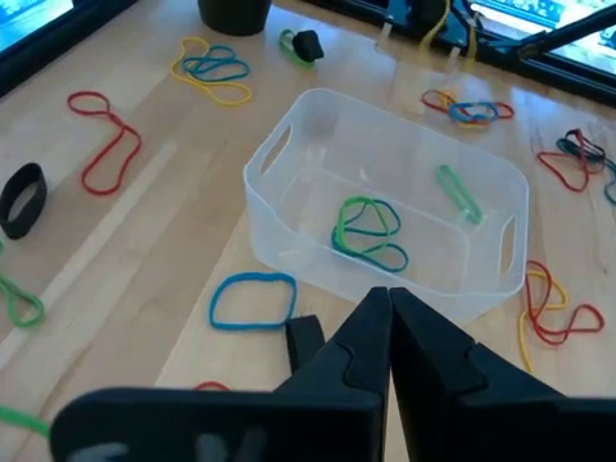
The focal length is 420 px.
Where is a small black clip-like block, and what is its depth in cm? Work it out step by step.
Location: (304, 40)
Opposite edges: (301, 31), (312, 62)
Span in the image = sqrt((312 - 301)^2 + (62 - 31)^2) = 33 px
Physical span ≈ 3.9 cm
Depth = focal length * physical span / span in the image = 420 * 3.9 / 33 = 49.6 cm
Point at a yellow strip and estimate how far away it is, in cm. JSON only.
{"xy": [204, 85], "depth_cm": 43.9}
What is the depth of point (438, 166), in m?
0.377
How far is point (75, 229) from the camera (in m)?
0.303
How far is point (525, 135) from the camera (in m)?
0.523
